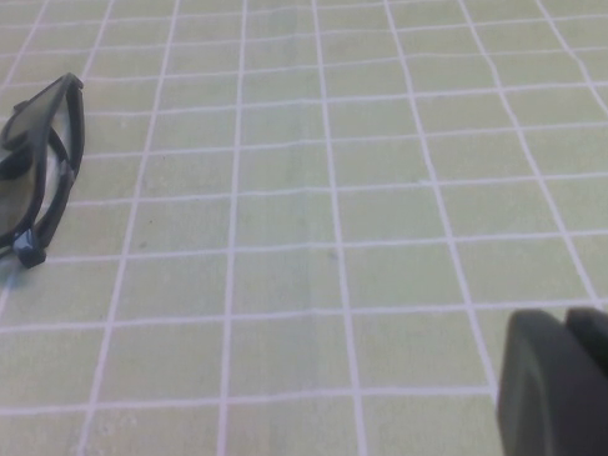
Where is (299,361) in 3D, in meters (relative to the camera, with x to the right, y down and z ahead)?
(-0.002, 0.050, 0.285)

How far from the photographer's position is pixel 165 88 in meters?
0.440

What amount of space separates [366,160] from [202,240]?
94mm

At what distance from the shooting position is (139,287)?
1.047 feet

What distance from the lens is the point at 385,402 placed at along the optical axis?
27.0 centimetres

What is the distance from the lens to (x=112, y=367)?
0.288 m

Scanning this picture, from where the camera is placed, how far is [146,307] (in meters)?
0.310

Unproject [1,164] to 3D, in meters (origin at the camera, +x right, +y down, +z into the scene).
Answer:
(-0.149, -0.031, 0.370)

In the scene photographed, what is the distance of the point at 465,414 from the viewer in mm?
265

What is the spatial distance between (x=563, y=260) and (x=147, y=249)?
17.8 cm

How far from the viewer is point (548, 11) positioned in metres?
0.485

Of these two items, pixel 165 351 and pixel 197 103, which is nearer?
pixel 165 351

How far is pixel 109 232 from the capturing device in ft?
1.137

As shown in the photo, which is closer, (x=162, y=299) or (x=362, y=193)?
(x=162, y=299)

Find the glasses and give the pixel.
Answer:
[28,180]

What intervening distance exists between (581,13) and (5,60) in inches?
14.20

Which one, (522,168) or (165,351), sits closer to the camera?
(165,351)

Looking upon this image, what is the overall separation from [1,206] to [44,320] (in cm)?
8.2
